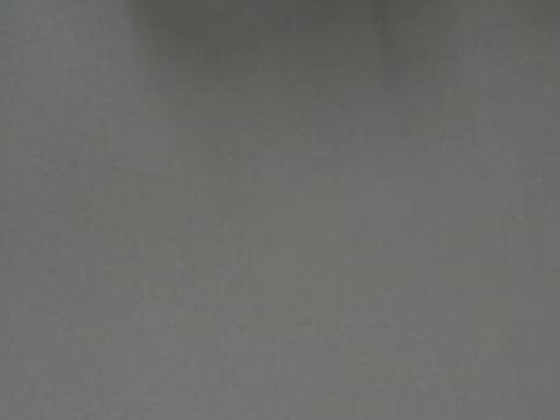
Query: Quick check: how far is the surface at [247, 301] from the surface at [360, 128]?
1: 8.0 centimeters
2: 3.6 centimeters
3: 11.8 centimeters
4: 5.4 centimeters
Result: 1
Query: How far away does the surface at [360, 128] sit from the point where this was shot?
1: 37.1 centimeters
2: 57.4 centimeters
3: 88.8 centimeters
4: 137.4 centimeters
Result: 1
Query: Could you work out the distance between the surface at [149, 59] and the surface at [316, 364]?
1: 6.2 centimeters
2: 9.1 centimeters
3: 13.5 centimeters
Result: 3
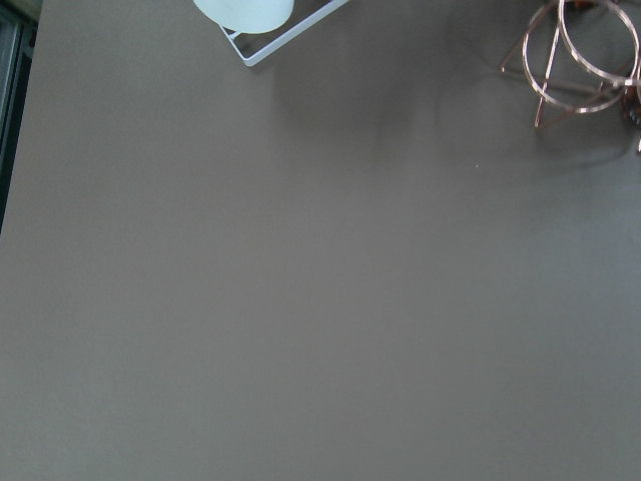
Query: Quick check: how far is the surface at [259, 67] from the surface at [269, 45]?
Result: 2.0 centimeters
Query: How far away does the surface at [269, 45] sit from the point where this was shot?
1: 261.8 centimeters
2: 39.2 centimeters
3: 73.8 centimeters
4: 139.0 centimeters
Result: 2
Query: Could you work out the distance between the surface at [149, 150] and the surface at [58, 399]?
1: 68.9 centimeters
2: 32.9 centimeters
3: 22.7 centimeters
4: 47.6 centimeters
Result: 3
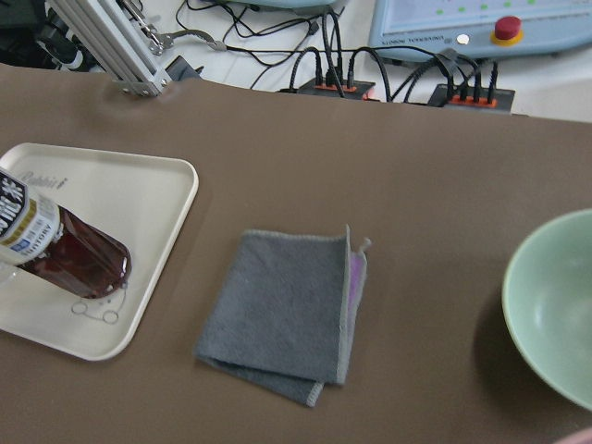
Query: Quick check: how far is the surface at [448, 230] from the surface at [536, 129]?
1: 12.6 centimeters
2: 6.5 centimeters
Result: 1
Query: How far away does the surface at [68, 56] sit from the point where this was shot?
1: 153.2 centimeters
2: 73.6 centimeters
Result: 2
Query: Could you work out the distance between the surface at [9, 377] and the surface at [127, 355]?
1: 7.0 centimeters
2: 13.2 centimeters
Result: 2
